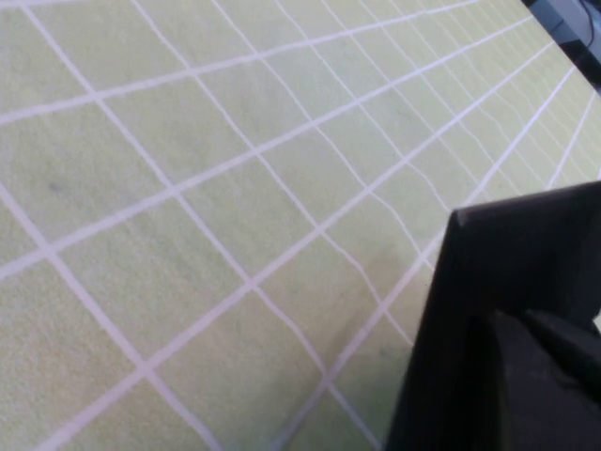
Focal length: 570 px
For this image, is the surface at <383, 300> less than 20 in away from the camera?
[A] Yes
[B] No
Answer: A
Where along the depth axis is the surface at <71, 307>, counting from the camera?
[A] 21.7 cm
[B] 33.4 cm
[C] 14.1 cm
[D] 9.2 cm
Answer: C
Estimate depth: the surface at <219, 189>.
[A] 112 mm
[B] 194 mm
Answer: B
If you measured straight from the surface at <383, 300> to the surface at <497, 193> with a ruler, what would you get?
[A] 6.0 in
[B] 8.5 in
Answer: A
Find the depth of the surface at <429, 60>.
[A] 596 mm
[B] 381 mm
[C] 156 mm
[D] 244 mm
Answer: B
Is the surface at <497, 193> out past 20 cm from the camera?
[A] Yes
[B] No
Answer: A
